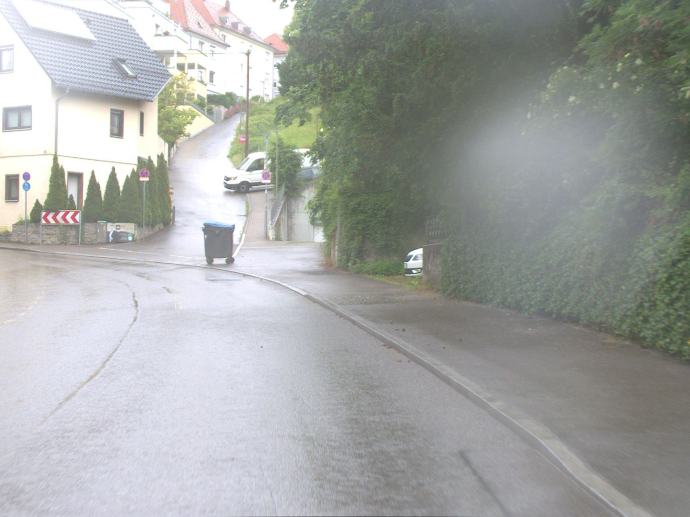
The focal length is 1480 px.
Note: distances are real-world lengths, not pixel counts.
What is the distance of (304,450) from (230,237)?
3890 cm

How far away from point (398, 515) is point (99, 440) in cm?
351

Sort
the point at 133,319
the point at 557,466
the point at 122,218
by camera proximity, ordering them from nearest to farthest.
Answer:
the point at 557,466, the point at 133,319, the point at 122,218

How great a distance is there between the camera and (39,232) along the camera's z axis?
66.4 m

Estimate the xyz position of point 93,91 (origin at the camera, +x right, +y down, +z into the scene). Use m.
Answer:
(-11.67, -7.70, 68.43)

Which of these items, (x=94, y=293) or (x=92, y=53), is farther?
(x=92, y=53)

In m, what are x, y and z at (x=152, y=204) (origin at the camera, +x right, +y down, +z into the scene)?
(-8.50, -2.35, 65.23)

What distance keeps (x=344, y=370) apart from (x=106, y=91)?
5464 centimetres

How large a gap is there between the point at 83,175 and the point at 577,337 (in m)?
51.3

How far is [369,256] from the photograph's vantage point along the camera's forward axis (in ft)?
140

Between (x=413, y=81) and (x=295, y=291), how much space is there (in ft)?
33.8

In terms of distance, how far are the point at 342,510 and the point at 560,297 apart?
559 inches

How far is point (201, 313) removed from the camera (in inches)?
1023

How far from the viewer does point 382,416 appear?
12.4 meters

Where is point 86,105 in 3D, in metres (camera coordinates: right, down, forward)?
(-11.92, -7.00, 68.18)

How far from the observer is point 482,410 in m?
12.8

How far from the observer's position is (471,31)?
81.2ft

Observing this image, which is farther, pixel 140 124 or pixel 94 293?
pixel 140 124

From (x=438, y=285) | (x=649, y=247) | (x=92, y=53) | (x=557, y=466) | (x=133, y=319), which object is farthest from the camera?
(x=92, y=53)

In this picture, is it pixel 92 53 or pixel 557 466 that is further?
pixel 92 53

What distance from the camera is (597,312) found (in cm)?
2008

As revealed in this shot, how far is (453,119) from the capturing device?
2458cm

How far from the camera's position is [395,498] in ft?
28.2
